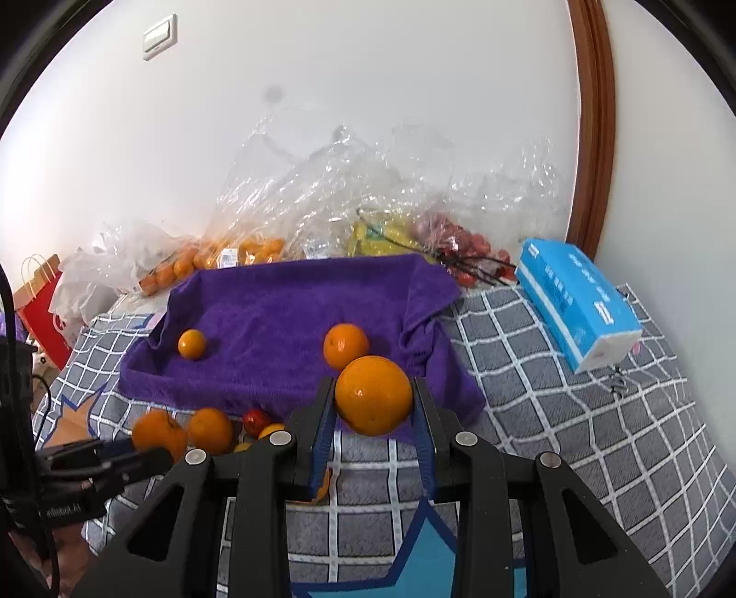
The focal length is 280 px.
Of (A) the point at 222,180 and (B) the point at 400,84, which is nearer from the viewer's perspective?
(B) the point at 400,84

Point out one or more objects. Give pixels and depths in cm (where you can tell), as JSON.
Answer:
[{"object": "blue tissue pack", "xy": [577, 301], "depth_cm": 21.5}, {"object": "red paper bag", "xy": [44, 312]}]

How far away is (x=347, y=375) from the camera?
107 mm

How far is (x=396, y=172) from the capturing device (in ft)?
0.969

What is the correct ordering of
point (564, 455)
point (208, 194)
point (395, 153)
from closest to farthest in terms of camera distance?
point (564, 455) → point (395, 153) → point (208, 194)

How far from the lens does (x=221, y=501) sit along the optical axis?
0.061m

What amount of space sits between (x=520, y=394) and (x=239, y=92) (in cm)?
57.1

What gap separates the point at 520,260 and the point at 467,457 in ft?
0.992

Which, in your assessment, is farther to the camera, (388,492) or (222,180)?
(222,180)

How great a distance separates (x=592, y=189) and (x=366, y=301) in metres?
0.481

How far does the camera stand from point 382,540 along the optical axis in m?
0.141

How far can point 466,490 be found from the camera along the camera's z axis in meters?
0.063

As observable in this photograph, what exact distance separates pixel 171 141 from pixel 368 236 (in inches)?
17.10

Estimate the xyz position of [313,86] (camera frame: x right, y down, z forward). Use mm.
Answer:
(-94, -359, 335)

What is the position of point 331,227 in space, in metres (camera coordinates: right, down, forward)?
(-0.056, -0.117, 0.373)

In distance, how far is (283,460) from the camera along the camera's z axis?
72mm

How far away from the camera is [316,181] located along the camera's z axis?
1.272ft

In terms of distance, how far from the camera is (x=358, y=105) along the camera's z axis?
359mm
